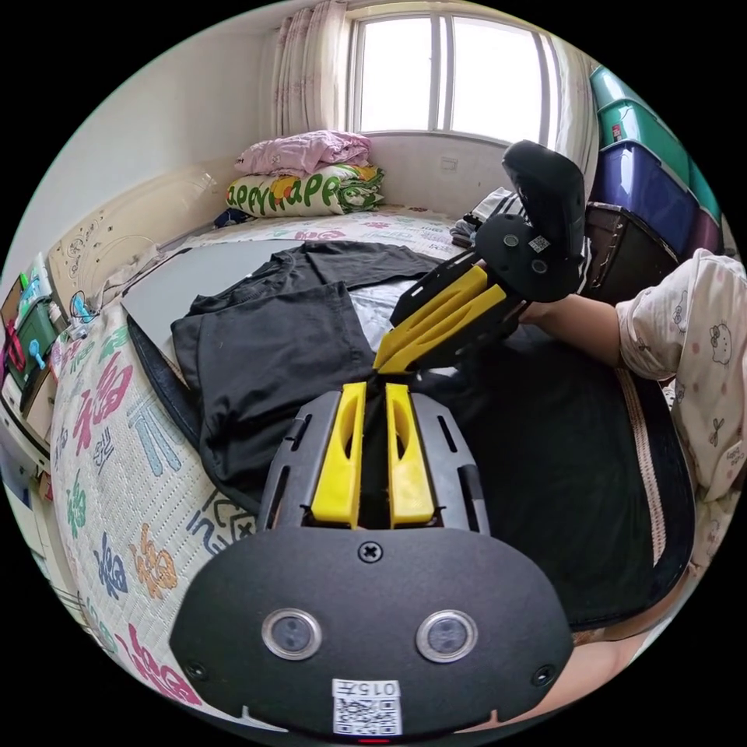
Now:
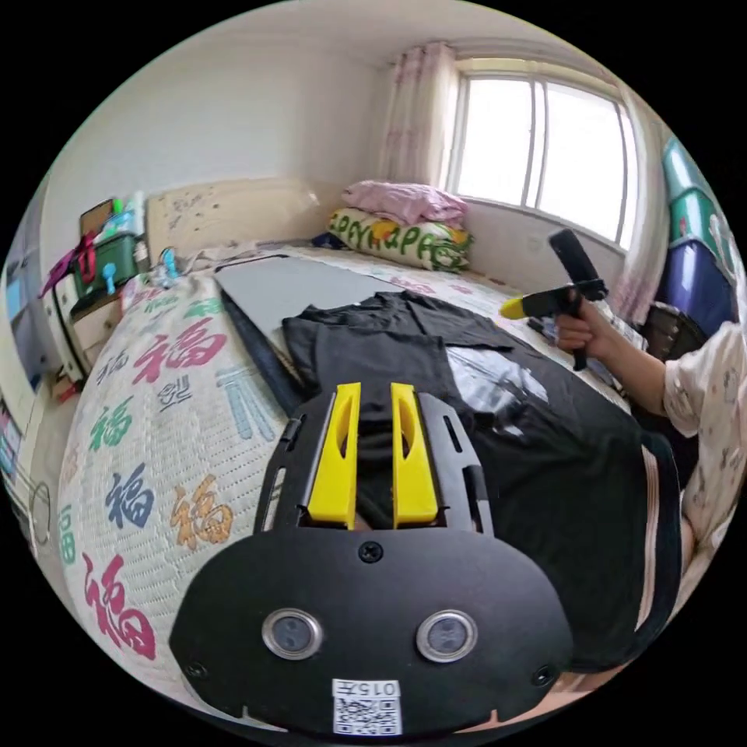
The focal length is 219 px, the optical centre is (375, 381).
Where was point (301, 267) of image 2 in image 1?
[203, 255]
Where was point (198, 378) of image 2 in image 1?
[115, 425]
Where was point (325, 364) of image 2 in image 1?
[209, 362]
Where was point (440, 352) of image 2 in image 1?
[342, 300]
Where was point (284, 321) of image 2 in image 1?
[172, 327]
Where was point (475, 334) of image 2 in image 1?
[387, 267]
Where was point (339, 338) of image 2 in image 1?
[226, 324]
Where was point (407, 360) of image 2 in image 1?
[301, 322]
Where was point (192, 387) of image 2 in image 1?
[112, 438]
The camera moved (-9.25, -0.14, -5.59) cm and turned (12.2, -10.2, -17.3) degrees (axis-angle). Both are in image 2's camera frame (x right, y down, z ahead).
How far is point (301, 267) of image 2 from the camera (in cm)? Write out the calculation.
In image 1: (203, 255)
Lens distortion: too large to triangulate
Depth by eye ≈ 102.0 cm
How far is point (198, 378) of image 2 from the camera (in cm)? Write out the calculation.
In image 1: (115, 425)
Lens distortion: too large to triangulate
Depth by eye ≈ 33.4 cm
